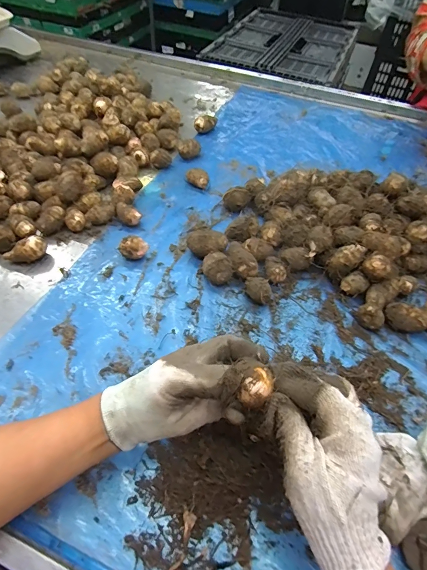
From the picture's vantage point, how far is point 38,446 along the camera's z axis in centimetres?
29.0

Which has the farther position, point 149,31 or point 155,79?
point 149,31

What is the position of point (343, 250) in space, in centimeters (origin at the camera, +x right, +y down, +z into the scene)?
(18.6, -5.0, 49.5)

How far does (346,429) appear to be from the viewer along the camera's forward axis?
0.254 meters

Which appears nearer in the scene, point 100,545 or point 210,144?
point 100,545

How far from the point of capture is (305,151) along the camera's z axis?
2.493ft

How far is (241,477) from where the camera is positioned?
13.56 inches

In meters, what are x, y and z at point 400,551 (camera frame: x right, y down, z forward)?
(0.173, 0.246, 0.320)

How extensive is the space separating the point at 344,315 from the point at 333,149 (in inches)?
17.73

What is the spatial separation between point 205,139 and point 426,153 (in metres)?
0.492

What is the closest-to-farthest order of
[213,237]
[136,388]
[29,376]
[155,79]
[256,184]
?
[136,388]
[29,376]
[213,237]
[256,184]
[155,79]

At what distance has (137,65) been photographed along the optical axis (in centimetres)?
101.0

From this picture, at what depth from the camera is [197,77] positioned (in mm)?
971

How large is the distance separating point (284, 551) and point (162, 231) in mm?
446

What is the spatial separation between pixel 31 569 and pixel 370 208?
603 mm

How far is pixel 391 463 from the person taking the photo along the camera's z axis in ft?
1.184

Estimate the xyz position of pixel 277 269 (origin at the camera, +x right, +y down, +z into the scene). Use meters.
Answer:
(0.092, -0.023, 0.500)

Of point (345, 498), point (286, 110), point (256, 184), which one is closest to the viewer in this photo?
point (345, 498)

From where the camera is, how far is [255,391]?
284 millimetres

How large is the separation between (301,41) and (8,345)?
1.251 metres

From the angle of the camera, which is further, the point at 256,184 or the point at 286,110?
the point at 286,110

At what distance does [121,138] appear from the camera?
67.4 cm

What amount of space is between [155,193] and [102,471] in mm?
457
